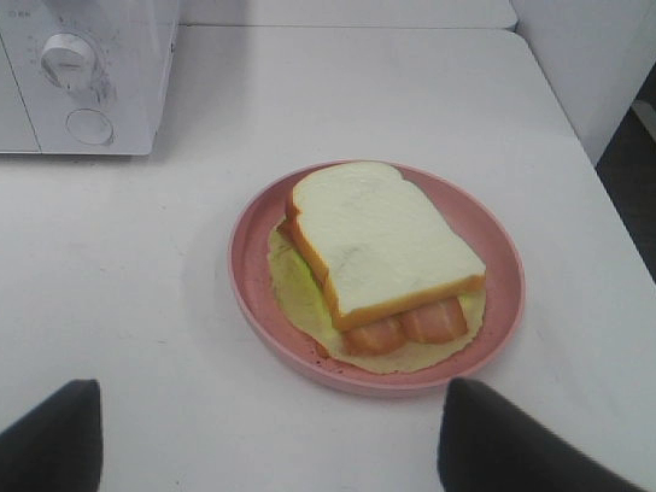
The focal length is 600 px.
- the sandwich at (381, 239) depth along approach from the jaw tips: 0.292 m
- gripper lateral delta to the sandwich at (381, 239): 0.081 m to the right
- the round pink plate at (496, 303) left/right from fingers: 0.162 m to the right
